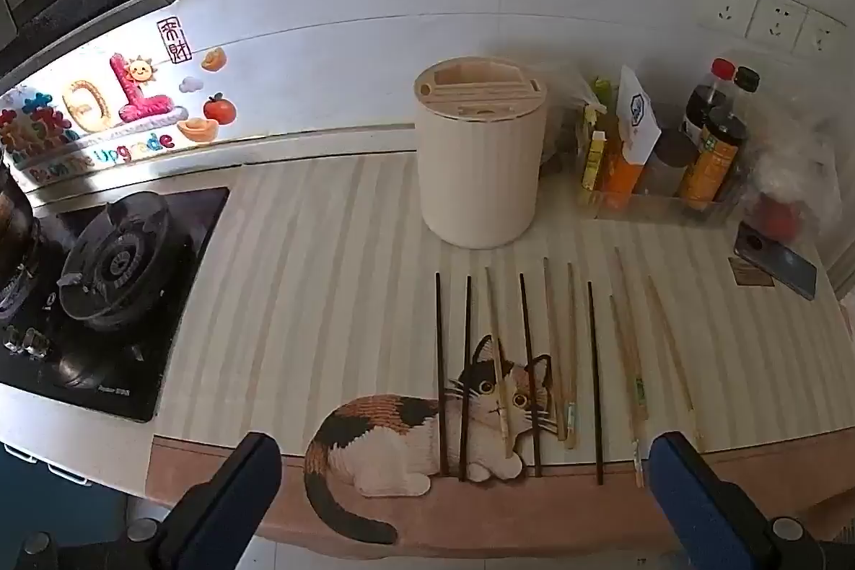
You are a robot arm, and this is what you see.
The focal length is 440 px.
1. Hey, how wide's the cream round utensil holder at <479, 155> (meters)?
My estimate is 0.130 meters.
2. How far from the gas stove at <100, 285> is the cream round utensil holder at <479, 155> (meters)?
0.557 meters
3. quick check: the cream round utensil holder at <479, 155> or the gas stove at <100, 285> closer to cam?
The cream round utensil holder.
